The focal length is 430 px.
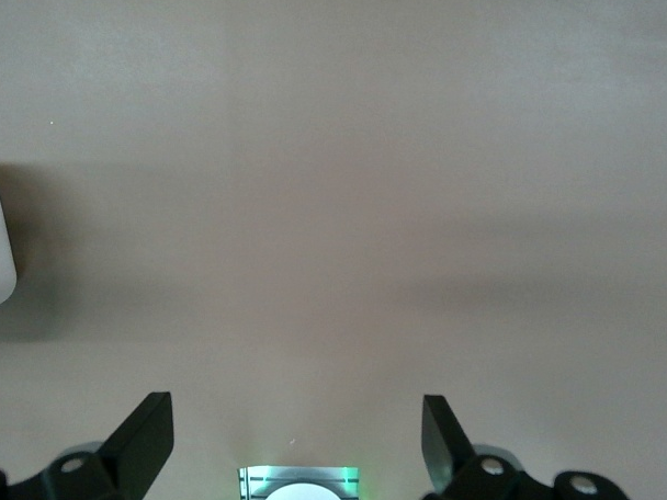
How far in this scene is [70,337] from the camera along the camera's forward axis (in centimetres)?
61.0

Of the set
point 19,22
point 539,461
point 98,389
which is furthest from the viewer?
point 539,461

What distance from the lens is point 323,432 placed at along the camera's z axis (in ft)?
2.171

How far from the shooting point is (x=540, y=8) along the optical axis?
49.2cm

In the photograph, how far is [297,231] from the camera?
1.861ft

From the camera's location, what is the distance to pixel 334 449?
67.1 centimetres

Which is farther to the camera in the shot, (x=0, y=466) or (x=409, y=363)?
(x=0, y=466)

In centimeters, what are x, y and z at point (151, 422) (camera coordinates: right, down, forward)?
(-5.7, 5.4, 13.1)

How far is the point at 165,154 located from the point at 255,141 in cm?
11.6

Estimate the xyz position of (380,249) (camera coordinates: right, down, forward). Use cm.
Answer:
(6.3, -0.1, 57.5)

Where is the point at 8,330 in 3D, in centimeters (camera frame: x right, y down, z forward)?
(-47.2, 11.7, 60.7)

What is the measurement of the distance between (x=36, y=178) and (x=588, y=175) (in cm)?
71.6

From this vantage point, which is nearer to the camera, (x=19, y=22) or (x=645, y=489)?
(x=19, y=22)

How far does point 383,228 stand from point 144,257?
12.88 inches

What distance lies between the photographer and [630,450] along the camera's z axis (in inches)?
26.59

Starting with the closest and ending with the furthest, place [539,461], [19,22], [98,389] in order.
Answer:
[19,22] < [98,389] < [539,461]

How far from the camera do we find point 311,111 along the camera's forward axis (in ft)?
1.716

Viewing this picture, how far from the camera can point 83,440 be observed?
66.3cm

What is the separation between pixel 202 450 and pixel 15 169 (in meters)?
0.486

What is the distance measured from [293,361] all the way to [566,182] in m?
0.447

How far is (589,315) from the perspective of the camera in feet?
1.989

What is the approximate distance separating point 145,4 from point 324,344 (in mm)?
487

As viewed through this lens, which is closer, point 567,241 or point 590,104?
point 590,104
